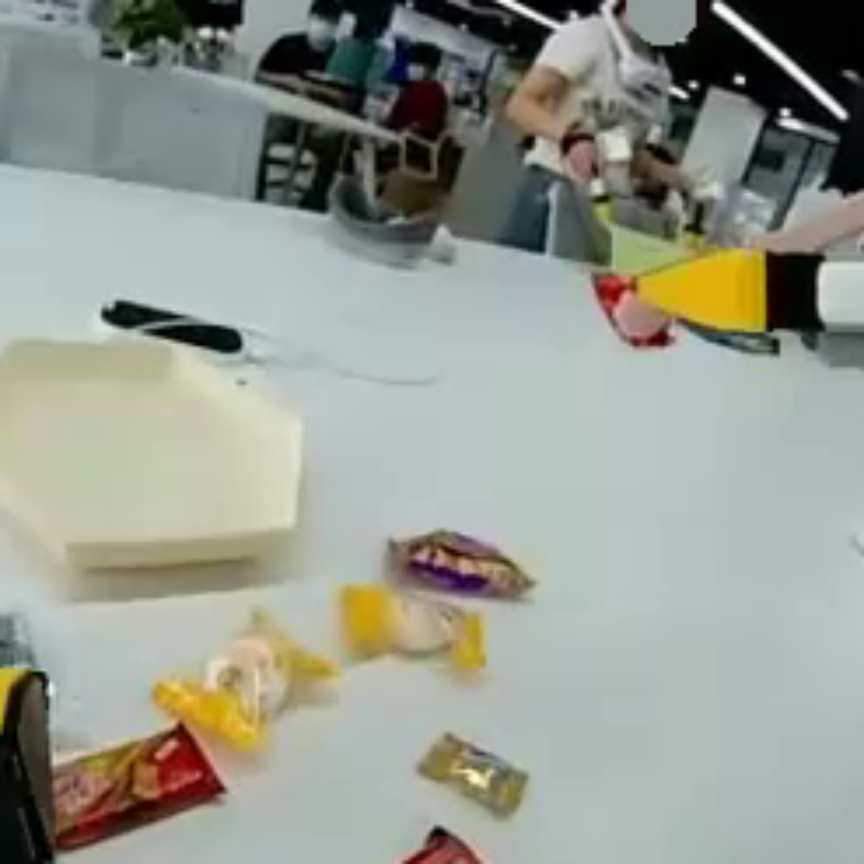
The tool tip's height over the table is 16.6 cm.
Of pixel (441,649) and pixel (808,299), pixel (441,649) is lower.
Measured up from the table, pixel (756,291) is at 22.4 cm.
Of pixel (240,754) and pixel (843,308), pixel (240,754) is lower.
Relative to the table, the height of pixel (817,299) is 23.0 cm.
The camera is 24.8 cm above the table.
